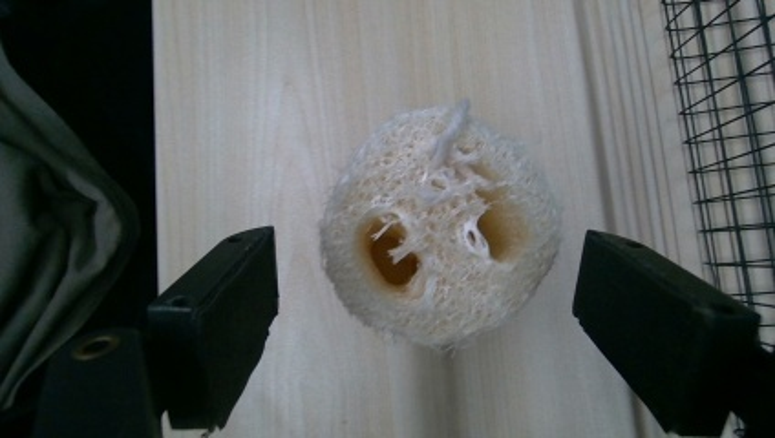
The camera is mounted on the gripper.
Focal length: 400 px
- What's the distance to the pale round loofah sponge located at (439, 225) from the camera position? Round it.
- Looks like 10 cm.
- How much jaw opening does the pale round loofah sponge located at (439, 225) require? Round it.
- 6 cm wide.
